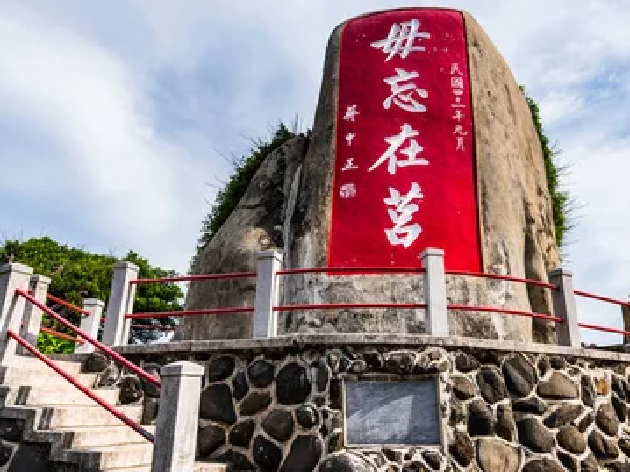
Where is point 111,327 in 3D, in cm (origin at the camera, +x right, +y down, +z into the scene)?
(-274, 125, 704)

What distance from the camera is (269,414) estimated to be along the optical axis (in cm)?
570

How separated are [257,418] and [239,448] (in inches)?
15.5

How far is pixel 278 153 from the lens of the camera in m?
14.1

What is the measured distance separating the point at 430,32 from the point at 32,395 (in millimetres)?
9726

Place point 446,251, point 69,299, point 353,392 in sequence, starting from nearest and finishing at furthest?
point 353,392, point 446,251, point 69,299

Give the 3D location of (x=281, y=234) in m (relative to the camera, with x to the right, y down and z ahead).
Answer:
(-0.77, -0.04, 12.29)

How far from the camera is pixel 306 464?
530cm

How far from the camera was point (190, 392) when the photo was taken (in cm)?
435

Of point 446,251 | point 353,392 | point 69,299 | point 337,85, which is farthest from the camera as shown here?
point 69,299

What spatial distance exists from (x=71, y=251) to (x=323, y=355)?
1051 inches

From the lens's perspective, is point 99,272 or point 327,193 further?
point 99,272

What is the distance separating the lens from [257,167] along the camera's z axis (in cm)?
1589

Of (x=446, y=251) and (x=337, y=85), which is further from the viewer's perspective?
(x=337, y=85)

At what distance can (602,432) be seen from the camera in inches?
228

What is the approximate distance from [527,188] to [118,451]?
9511 mm

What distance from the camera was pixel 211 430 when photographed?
19.5 feet

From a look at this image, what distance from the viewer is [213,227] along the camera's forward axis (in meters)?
16.3

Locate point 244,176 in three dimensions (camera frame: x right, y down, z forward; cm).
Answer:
(-214, -187, 1597)

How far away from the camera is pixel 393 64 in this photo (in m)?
10.4

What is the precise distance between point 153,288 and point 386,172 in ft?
75.4

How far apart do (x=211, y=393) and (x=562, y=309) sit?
15.4 ft

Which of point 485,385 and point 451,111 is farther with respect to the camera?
point 451,111
